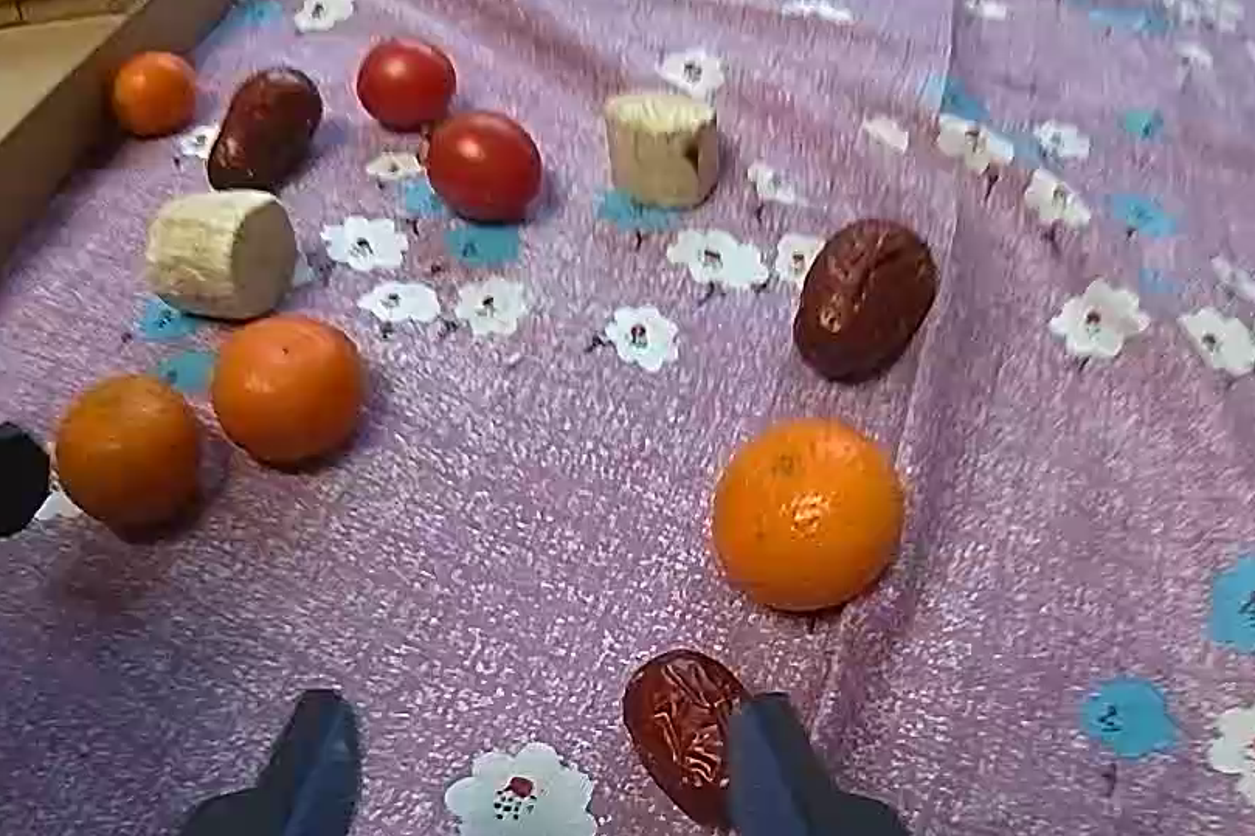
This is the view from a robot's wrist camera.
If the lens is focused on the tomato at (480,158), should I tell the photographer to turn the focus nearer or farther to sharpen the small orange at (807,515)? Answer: nearer
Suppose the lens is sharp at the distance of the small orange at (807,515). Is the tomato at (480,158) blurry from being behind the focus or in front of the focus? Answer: behind the focus
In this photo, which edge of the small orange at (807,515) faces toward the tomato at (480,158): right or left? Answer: left
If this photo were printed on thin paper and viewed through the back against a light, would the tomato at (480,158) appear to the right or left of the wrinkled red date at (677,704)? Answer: right
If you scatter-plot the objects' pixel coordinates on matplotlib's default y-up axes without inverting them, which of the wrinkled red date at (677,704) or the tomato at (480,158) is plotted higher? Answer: the wrinkled red date
